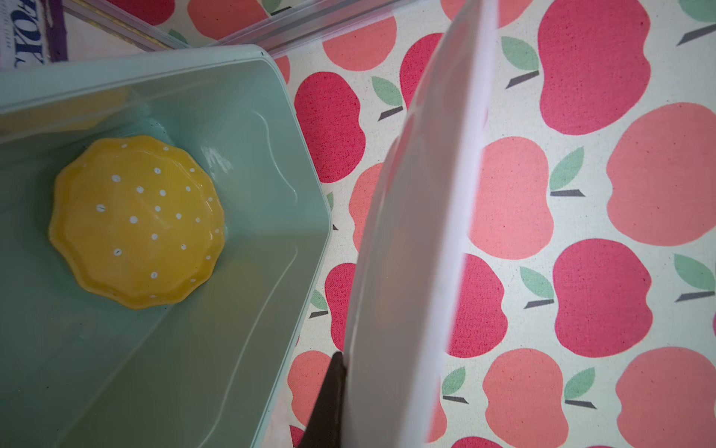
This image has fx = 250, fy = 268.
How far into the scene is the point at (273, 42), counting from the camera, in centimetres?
45.5 cm.

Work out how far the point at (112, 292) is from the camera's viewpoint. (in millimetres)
261 mm.

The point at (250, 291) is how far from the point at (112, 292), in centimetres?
13.6 cm.

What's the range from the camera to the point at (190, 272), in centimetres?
35.7 cm.

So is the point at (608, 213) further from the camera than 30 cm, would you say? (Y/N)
Y.

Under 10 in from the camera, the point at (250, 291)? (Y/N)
N.

